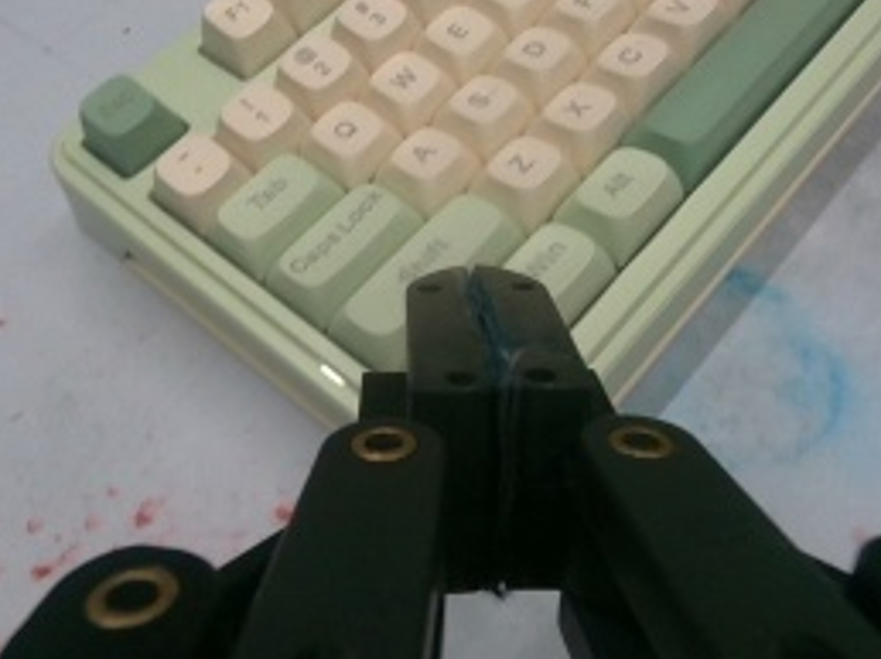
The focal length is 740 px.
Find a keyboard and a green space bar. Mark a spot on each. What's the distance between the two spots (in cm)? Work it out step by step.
Keyboard: at (565, 124), depth ≈ 15.4 cm
Green space bar: at (705, 114), depth ≈ 15.2 cm
Difference across the image ≈ 2.8 cm
Depth difference = 15.4 − 15.2 = 0.2 cm
Straight-line distance = √(difference across the image² + depth difference²) = √(2.8² + 0.2²) = 2.8 cm
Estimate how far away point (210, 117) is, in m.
0.18
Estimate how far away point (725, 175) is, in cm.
15.2
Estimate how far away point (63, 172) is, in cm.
17.5
